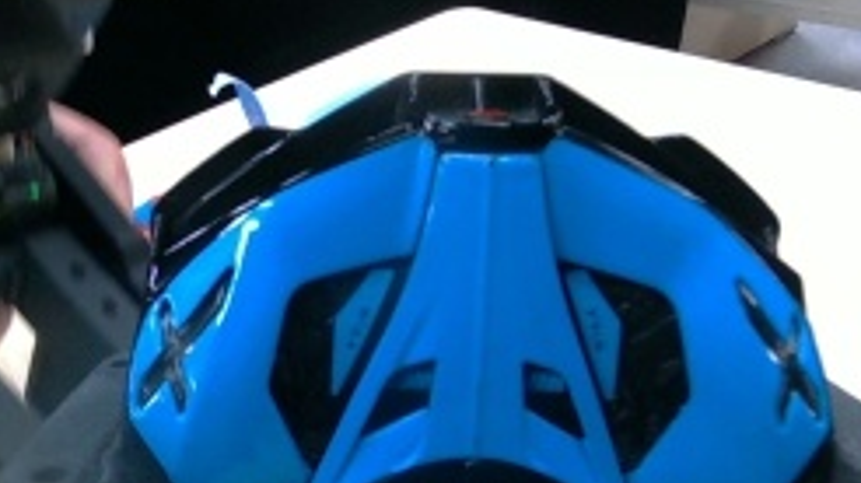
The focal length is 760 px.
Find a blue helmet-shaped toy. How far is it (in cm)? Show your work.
Position in the image: (481, 386)
Edge pixels: (131, 417), (827, 412)
Apparent size = sqrt((827 - 131)**2 + (417 - 412)**2) = 696 px
Real size ~ 6.5 cm
Depth = focal length * real size / apparent size = 760 * 6.5 / 696 = 7.1 cm
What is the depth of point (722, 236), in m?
0.066
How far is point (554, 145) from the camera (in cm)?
6.2
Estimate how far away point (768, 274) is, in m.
0.068
